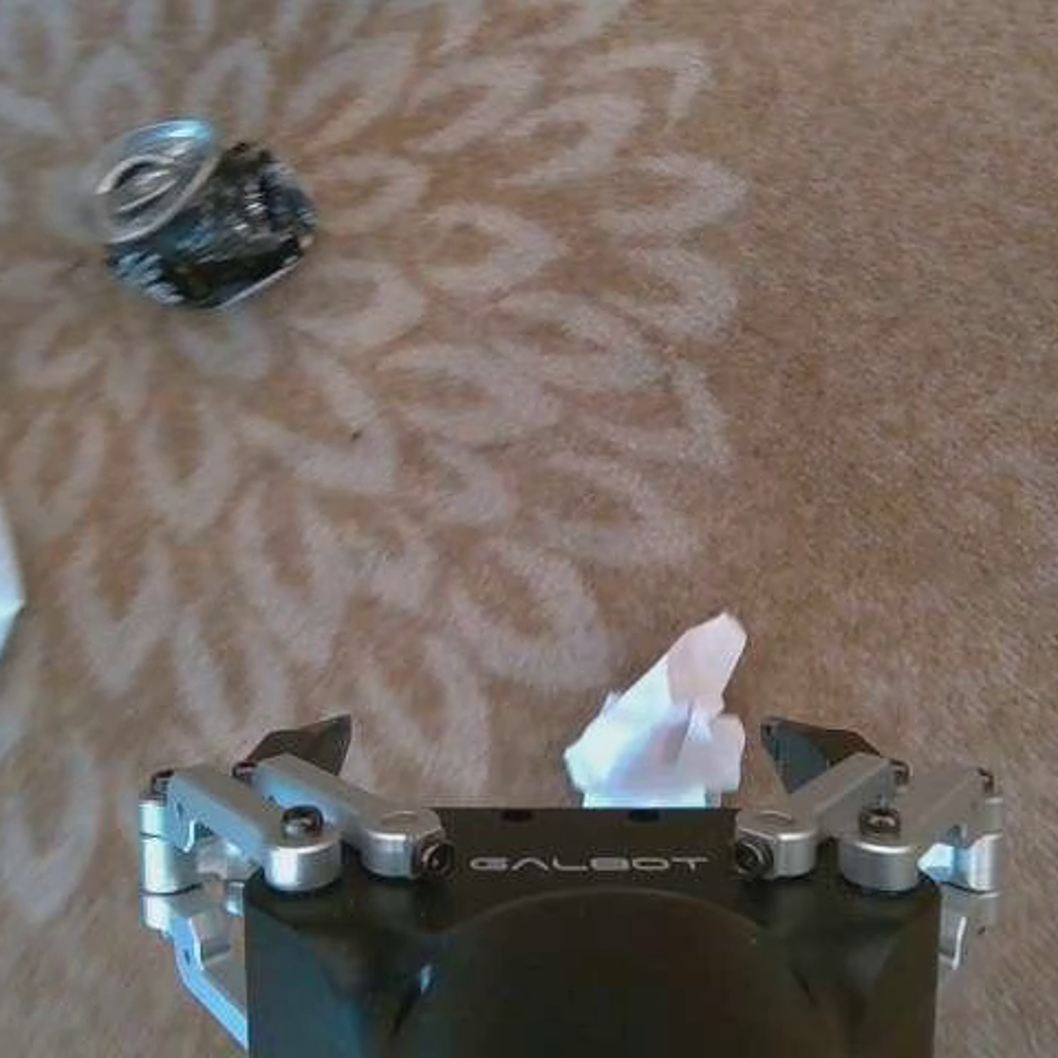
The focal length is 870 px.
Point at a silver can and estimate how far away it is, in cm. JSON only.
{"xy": [201, 221], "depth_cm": 28.7}
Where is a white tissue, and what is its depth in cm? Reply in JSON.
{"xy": [662, 748], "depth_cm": 24.7}
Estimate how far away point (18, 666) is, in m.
0.29
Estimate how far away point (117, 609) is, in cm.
29.3
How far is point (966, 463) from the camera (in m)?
0.29
